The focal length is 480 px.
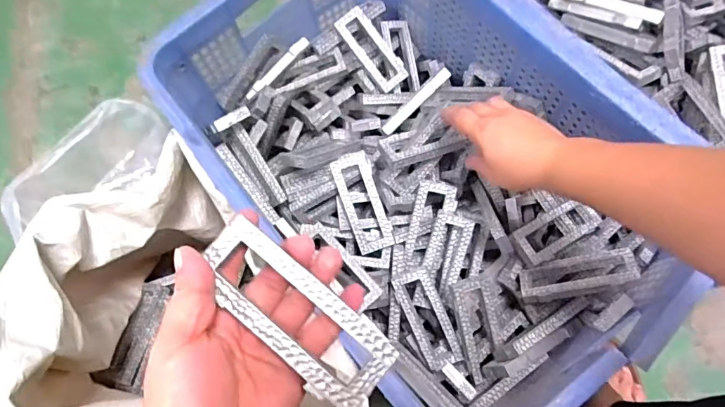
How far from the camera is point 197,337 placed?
221 millimetres

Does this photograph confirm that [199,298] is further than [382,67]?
No

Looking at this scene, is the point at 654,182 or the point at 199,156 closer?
the point at 654,182

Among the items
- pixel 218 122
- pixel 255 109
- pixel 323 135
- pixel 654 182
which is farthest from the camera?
pixel 323 135

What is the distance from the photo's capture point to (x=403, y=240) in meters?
0.551

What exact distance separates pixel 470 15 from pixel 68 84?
707 mm

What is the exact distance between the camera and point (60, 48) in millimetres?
865

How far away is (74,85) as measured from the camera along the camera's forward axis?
0.832m

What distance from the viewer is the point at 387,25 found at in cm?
64.7

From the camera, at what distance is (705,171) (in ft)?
0.935

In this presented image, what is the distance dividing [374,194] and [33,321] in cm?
33.6

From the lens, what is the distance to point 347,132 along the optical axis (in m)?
0.651

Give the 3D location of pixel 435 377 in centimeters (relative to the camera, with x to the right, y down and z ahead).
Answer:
(7.8, 18.6, 51.0)

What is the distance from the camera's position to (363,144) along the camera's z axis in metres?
0.637

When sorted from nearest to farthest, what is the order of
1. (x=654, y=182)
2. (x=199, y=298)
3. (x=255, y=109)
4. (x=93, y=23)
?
(x=199, y=298)
(x=654, y=182)
(x=255, y=109)
(x=93, y=23)

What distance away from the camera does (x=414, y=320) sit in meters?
0.532

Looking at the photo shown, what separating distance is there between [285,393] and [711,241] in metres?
0.253

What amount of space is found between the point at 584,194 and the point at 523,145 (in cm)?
6.9

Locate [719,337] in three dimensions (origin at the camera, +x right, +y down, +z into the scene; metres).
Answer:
(0.459, 0.173, 0.616)

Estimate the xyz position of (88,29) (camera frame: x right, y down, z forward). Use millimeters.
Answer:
(-505, -321, 882)

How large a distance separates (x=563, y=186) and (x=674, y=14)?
1.009 ft

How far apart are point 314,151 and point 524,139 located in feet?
0.875

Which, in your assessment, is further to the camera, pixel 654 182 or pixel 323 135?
pixel 323 135
